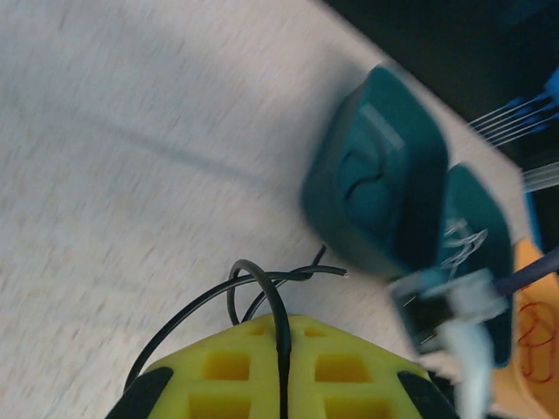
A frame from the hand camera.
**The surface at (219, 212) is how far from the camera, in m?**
0.295 meters

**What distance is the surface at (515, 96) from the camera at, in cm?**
60.7 centimeters

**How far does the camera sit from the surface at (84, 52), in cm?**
26.1 centimeters

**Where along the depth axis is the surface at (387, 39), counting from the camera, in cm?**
52.4 centimeters

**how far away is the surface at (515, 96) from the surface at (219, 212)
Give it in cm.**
60.7 centimeters

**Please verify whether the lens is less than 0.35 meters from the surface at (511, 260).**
Nope

